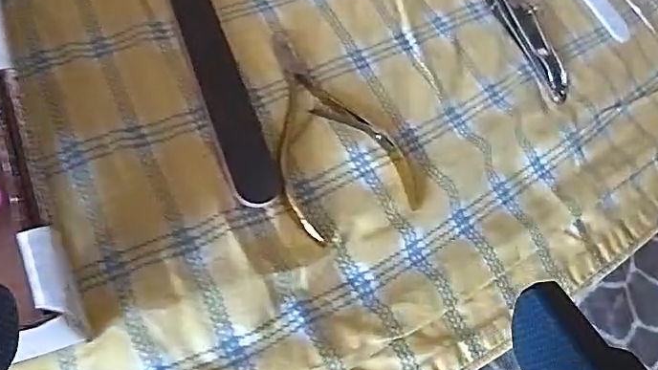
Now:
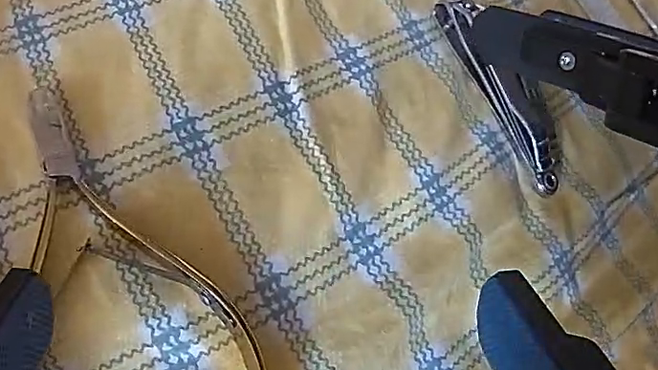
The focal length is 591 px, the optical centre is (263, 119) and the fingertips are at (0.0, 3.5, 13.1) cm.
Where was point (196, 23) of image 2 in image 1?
[353, 2]
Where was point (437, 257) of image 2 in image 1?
[496, 124]
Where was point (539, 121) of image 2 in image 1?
[553, 61]
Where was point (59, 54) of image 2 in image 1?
[281, 15]
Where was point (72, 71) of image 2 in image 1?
[290, 24]
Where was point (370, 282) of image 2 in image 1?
[461, 137]
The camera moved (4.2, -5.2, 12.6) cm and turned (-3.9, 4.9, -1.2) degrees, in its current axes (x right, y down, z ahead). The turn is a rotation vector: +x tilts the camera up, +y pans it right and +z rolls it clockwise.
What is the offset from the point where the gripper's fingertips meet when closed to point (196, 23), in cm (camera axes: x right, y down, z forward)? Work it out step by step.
In image 1: (353, 2)
Lens distortion: small
With the camera's turn undone = (353, 2) rotated by (3.9, -4.9, 1.2) degrees = (306, -38)
Parallax in x = 306 - 196 = 110 px
Pixels from centre = 306 - 263 = 43 px
Depth = (focal length * move right - pixels from centre * move ahead) / parallax = (591 * 4.2 - 43 * 12.6) / 110 = (2482.2 - 541.8) / 110 = 1940.4 / 110 = 17.6 cm
Right of the camera = (x - centre x) * depth / focal length = (196 - 263) * 17.6 / 591 = -2.0 cm
Down from the camera = (y - centre y) * depth / focal length = (23 - 119) * 17.6 / 591 = -2.9 cm
Offset = (right, down, depth) - fingertips = (-2.0, -2.9, 17.6) - (0.0, 3.5, 13.1) = (-2.0, -6.4, 4.5) cm
Between the fingers? no
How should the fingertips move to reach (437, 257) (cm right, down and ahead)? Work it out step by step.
In image 1: (496, 124)
Lens distortion: small
With the camera's turn undone = (496, 124) rotated by (3.9, -4.9, 1.2) degrees = (440, 88)
Parallax in y = 88 - 257 = -169 px
Pixels from centre = 88 - 119 = -31 px
Depth = (focal length * move down - pixels from centre * move ahead) / parallax = (591 * (-5.2) - (-31) * 12.6) / (-169) = (-3073.2 - (-390.6)) / (-169) = -2682.6 / (-169) = 15.9 cm
Right of the camera ≈ 4.9 cm
Down from the camera ≈ 3.9 cm
Offset = (right, down, depth) - fingertips = (4.9, 3.9, 15.9) - (0.0, 3.5, 13.1) = (4.9, 0.4, 2.8) cm
Between the fingers? no
